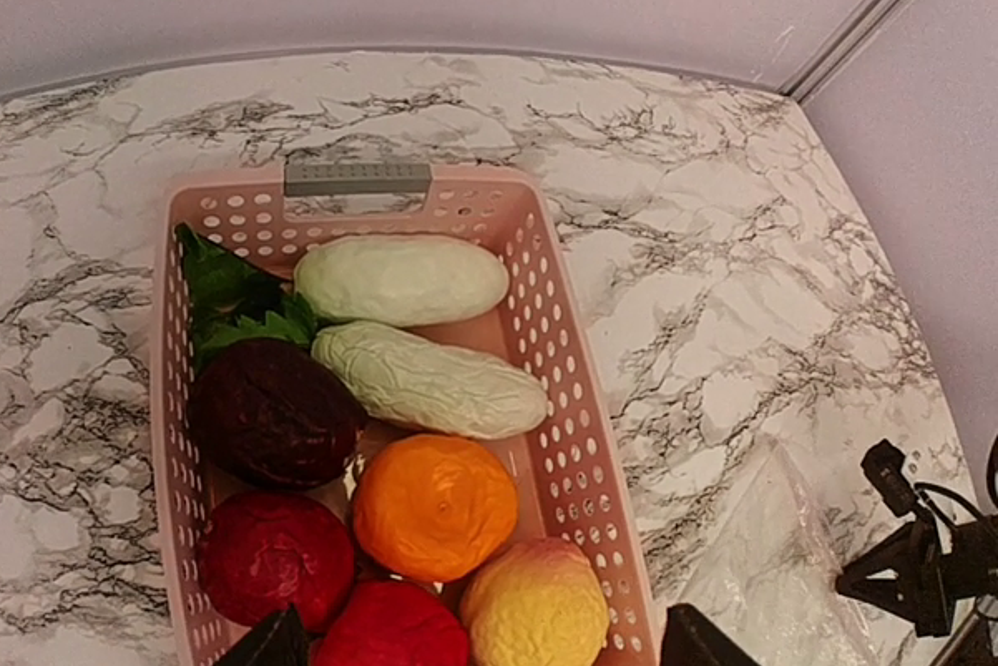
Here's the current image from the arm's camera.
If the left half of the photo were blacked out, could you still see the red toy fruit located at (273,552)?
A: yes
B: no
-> B
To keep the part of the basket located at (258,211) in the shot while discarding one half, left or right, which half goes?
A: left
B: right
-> B
